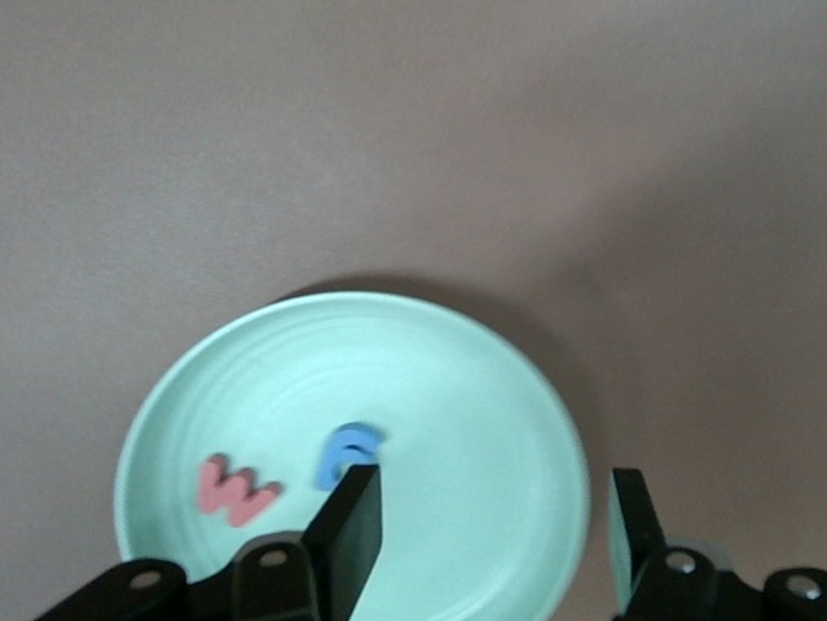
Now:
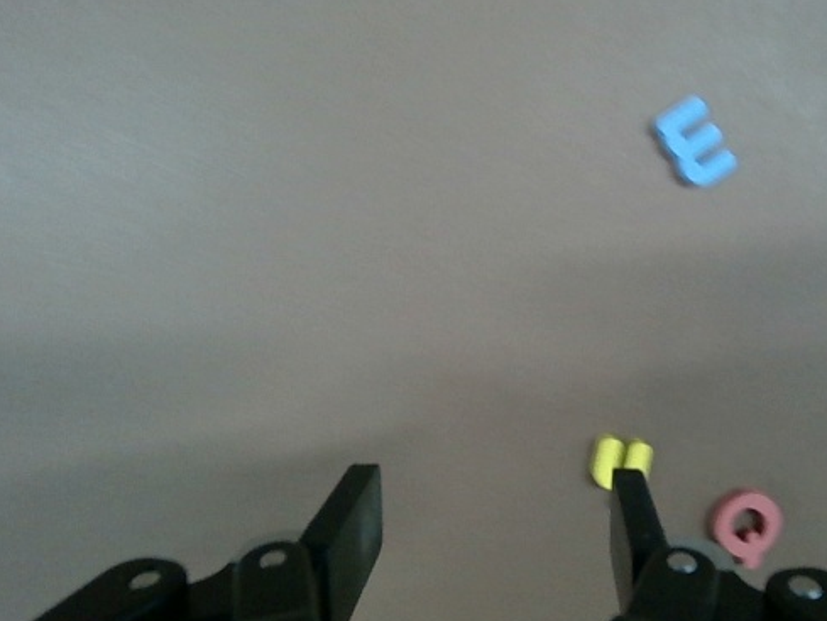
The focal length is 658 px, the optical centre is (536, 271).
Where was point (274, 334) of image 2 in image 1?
out of view
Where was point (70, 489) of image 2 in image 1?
[766, 447]
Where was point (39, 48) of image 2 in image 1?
[634, 104]
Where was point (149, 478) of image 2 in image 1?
[819, 416]
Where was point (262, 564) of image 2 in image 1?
on the gripper
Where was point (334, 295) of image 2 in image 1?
out of view
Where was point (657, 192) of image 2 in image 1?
out of view
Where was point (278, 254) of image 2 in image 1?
out of view
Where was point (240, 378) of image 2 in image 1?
out of view
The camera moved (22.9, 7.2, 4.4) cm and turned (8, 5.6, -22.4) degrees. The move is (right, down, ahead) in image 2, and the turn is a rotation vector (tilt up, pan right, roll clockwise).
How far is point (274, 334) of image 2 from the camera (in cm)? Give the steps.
Same point in image 1: out of view, so can't triangulate
Depth ≈ 28.1 cm
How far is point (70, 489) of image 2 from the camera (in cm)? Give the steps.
Same point in image 1: (766, 447)
Lens distortion: small
With the camera's turn undone = (766, 447) rotated by (-8, -5.6, 22.4) degrees = (604, 608)
Disparity in x = 604 − 70 = 534 px
Pixels from centre = 604 − 536 = 68 px
Depth = (focal length × move right − pixels from centre × move ahead) ÷ disparity = (658 × 22.9 − 68 × 4.4) ÷ 534 = (15068.2 − 299.2) ÷ 534 = 14769 ÷ 534 = 27.7 cm
